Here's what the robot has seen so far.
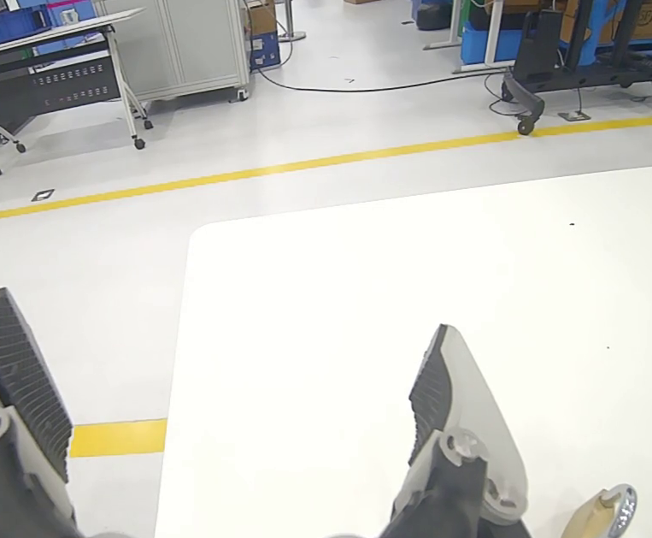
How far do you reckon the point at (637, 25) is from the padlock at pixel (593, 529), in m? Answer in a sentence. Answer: That's roughly 3.35 m.
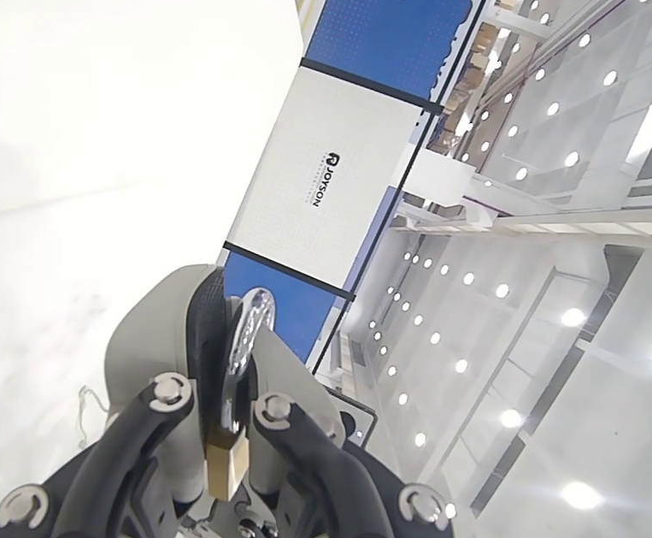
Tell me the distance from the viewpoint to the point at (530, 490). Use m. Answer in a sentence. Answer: It's about 7.67 m away.
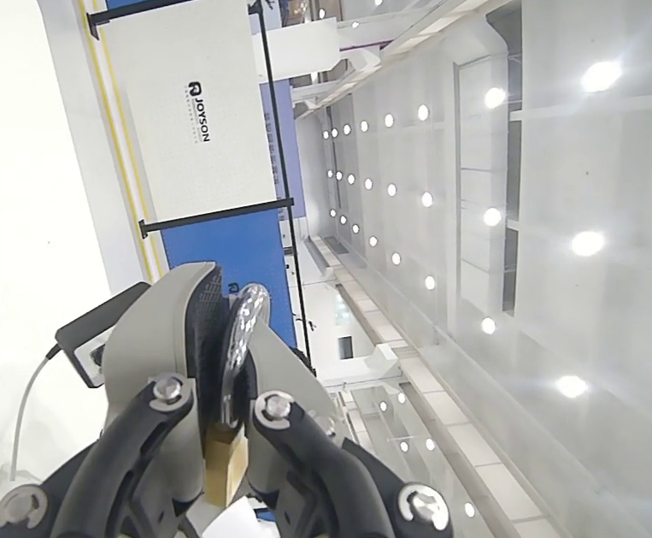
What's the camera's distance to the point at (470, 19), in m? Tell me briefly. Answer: Estimated at 8.75 m.
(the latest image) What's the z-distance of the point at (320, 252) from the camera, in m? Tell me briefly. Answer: About 12.84 m.
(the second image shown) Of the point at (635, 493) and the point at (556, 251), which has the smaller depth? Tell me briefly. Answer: Should be the point at (635, 493).
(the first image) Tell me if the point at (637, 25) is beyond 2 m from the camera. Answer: Yes
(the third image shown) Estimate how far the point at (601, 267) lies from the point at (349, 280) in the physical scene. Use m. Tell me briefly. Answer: Roughly 6.28 m.
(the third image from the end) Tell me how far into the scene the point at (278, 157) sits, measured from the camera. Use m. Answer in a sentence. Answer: That's 2.28 m.
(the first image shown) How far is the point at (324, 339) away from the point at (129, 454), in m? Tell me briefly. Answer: 0.91 m
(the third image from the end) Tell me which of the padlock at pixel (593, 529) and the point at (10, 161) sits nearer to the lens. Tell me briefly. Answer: Should be the padlock at pixel (593, 529).
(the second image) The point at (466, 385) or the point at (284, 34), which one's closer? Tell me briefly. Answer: Looks like the point at (284, 34).
